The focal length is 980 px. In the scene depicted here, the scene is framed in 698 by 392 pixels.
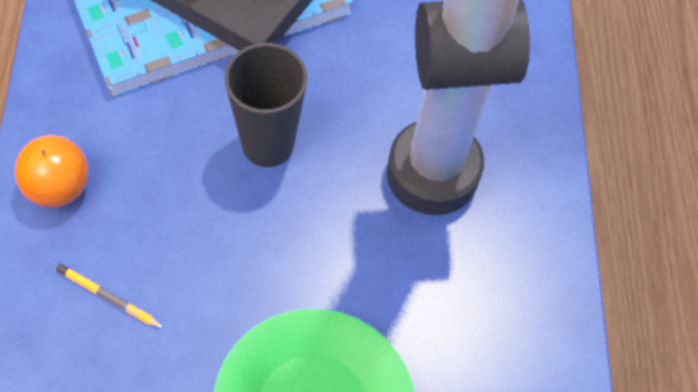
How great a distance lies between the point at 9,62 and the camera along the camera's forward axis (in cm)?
172.6

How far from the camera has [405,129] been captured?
0.836 meters

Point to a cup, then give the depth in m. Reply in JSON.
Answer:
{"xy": [266, 88], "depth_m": 0.825}

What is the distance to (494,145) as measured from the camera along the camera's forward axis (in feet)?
2.864

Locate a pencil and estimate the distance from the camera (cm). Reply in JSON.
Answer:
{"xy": [107, 295], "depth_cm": 78.2}

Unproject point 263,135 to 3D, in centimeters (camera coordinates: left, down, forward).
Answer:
(6.9, -4.9, 78.9)

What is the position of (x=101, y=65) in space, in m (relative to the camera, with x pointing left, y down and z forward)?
(0.223, -0.118, 0.866)

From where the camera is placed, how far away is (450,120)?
2.397ft

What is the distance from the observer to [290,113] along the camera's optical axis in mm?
768

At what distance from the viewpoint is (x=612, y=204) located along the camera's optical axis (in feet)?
5.460

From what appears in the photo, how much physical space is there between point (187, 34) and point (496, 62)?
0.338 m

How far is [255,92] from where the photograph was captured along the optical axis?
825mm

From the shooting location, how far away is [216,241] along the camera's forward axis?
0.816 meters
